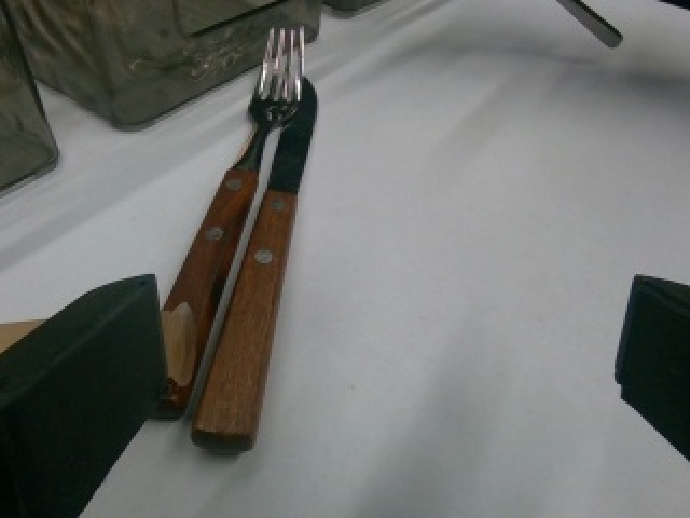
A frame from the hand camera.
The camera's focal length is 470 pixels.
Tell me the distance from the viewpoint to the point at <225, 255>.
[A] 4 cm
[B] 7 cm
[C] 16 cm

C

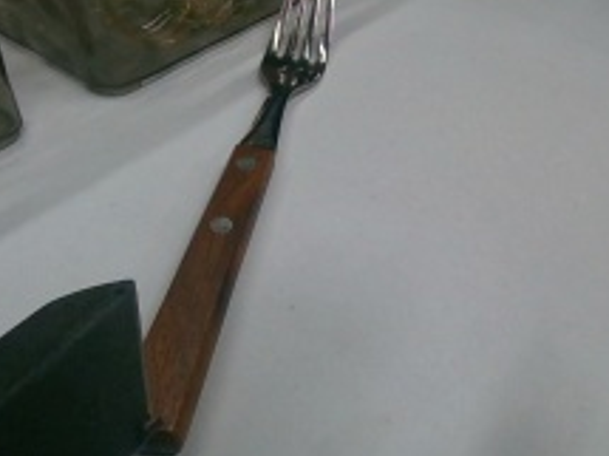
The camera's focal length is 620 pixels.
Tell me the distance from the viewpoint to the fork at <228, 222>.
[A] 17 cm
[B] 36 cm
[C] 74 cm
[D] 152 cm

A

